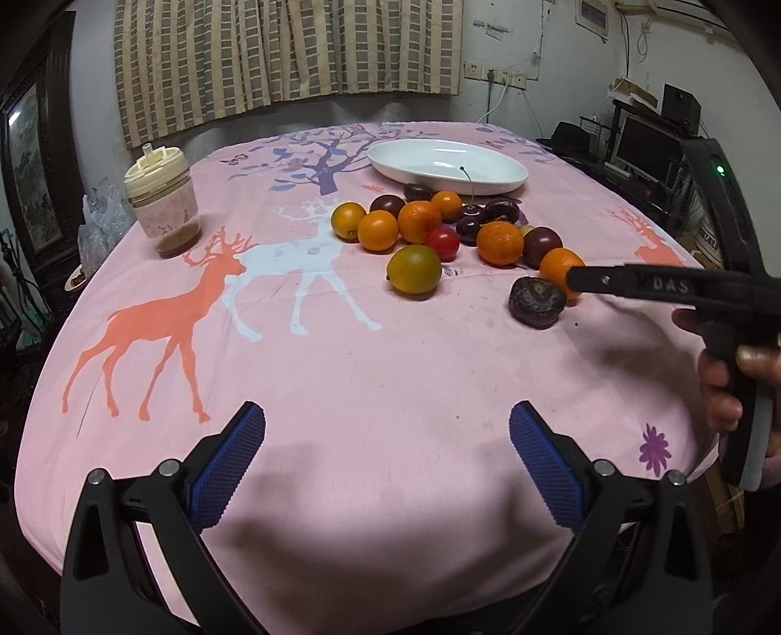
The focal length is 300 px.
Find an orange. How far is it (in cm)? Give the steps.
Location: (419, 217)
Edges: (403, 207), (429, 231)
Size in pixels = √((429 − 403)² + (231 − 207)²) = 35 px
Actual size ≈ 3.3 cm
Distance from the camera = focal length × actual size / size in pixels = 300 × 3.3 / 35 = 28.3 cm
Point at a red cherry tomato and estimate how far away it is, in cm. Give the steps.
Location: (443, 239)
Edges: (431, 229), (456, 253)
Size in pixels = √((456 − 431)² + (253 − 229)²) = 35 px
Actual size ≈ 3.0 cm
Distance from the camera = focal length × actual size / size in pixels = 300 × 3.0 / 35 = 25.7 cm
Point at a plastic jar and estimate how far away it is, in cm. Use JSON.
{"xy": [161, 195], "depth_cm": 23.3}
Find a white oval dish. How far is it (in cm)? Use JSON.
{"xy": [427, 161], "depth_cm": 47.3}
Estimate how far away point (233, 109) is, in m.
0.81
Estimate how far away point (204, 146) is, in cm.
95.6
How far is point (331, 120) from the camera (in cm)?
104.4
